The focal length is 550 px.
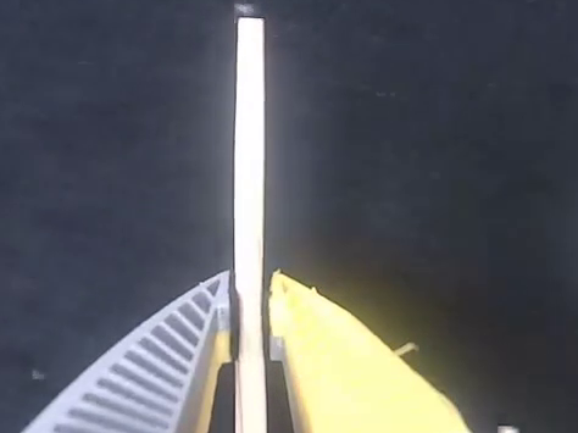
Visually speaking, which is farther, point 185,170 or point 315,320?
point 185,170

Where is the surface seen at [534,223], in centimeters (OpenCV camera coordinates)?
(7.8, 0.2, 17.6)

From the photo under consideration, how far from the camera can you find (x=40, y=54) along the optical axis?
0.159m

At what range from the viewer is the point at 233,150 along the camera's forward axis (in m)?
0.165

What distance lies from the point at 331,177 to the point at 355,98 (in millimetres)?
26

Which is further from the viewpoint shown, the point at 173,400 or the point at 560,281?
the point at 560,281

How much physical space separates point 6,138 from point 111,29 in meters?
0.043

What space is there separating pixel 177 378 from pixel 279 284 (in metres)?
0.043

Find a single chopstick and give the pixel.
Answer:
(249, 145)

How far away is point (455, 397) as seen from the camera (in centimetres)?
17.1

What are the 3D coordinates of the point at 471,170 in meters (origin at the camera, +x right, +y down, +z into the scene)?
(0.057, -0.015, 0.174)

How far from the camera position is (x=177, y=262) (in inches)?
6.40

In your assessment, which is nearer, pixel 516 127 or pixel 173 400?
pixel 173 400

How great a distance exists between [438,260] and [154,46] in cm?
10.7

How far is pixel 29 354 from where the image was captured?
0.518ft

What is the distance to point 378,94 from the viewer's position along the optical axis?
171 millimetres

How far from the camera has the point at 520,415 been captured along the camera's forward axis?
17.3 cm

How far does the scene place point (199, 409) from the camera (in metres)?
0.099
